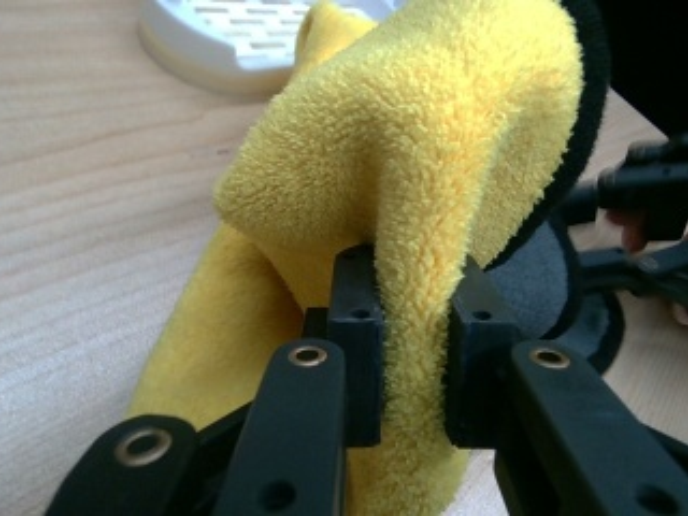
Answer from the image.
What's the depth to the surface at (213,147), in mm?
The camera is 191 millimeters from the surface at (213,147).
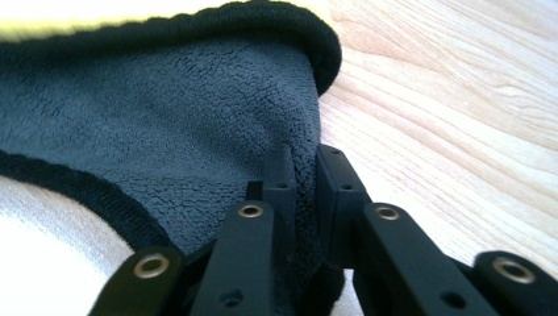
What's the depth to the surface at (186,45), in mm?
The camera is 117 millimeters from the surface at (186,45).
